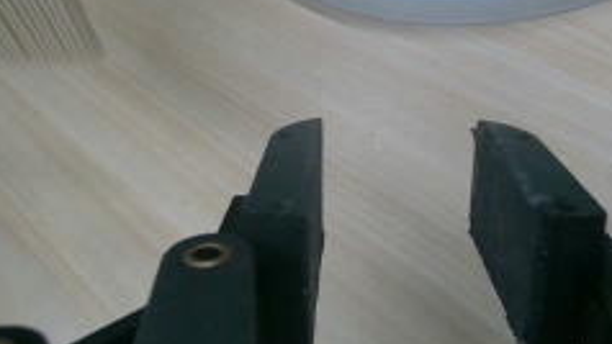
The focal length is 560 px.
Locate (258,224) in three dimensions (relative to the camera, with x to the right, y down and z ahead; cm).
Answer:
(-0.6, 0.6, 7.1)

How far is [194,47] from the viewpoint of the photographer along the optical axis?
0.662 ft

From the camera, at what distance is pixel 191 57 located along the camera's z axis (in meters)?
0.200

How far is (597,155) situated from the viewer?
0.463 ft

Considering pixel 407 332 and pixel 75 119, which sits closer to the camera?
pixel 407 332

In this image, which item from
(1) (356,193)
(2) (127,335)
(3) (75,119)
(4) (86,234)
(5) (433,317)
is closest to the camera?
(2) (127,335)

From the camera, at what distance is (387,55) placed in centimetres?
17.6

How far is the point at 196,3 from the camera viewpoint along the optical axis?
0.698 feet

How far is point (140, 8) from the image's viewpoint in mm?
221

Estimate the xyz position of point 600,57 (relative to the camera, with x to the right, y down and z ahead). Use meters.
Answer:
(0.086, -0.033, 0.154)

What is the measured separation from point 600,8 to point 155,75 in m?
0.149

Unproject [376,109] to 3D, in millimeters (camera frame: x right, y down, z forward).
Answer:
(22, -19, 167)

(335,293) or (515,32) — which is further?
(515,32)

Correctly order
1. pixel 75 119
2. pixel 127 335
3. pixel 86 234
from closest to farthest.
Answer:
pixel 127 335, pixel 86 234, pixel 75 119

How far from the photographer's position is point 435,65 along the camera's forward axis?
0.169m

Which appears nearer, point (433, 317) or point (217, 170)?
point (433, 317)

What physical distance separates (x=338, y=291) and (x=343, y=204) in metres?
0.024

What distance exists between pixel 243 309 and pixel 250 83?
5.25 inches

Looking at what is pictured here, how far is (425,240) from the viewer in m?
0.144

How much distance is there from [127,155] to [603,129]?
0.473 ft

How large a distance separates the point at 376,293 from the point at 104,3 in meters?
0.164

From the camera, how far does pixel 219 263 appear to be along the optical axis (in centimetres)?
6.8
